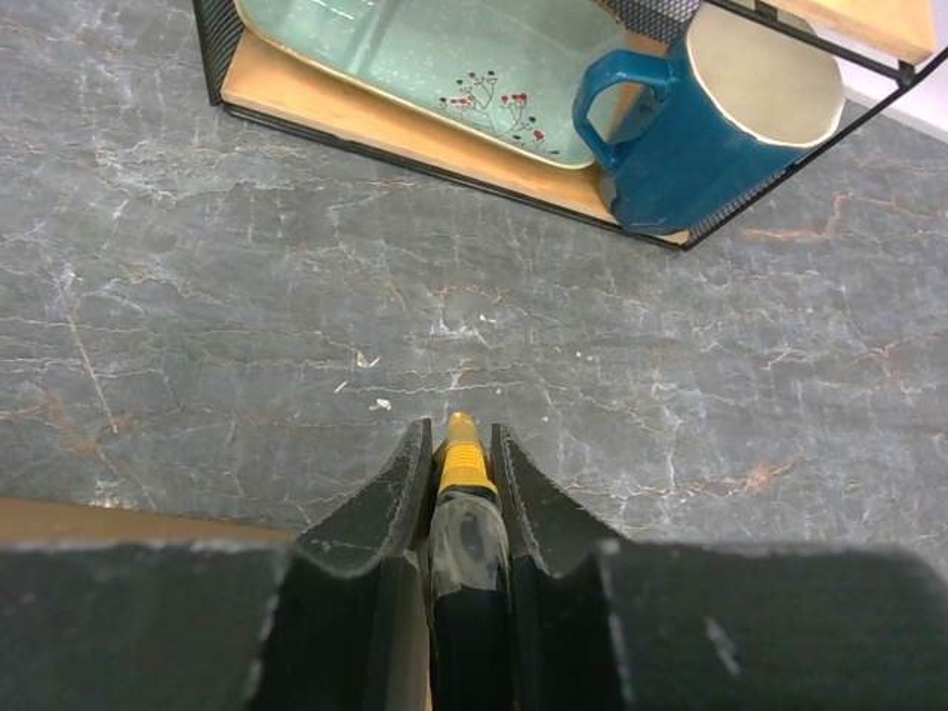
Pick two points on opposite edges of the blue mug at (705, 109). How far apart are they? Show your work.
Actual size: about 7.5 cm
Edges: (668, 51), (755, 186)
Size in the image = sqrt((755 - 668)^2 + (186 - 51)^2) = 161 px
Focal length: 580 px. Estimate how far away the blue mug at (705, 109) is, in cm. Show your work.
Depth = focal length * actual size / size in the image = 580 * 7.5 / 161 = 27.0 cm
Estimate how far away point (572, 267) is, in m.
0.354
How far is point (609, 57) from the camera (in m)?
0.253
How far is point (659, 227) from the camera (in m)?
0.336
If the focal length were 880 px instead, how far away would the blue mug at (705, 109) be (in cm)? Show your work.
Depth = focal length * actual size / size in the image = 880 * 7.5 / 161 = 41.0 cm
